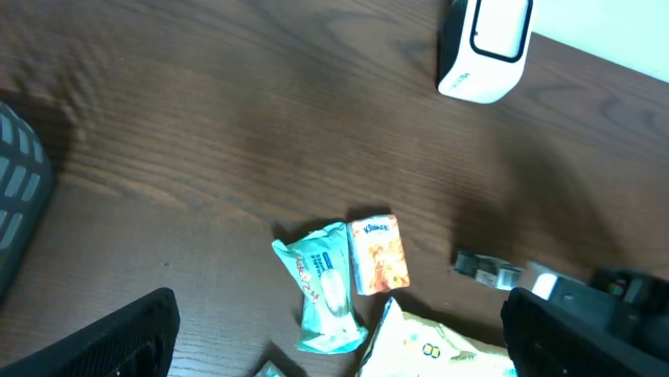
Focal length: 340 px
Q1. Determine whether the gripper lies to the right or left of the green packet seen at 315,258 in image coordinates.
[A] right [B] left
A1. [A]

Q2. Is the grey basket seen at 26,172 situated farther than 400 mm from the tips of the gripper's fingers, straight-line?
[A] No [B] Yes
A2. [A]

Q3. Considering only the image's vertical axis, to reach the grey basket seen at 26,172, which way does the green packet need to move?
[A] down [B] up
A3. [B]

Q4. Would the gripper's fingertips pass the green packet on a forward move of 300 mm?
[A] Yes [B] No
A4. [A]

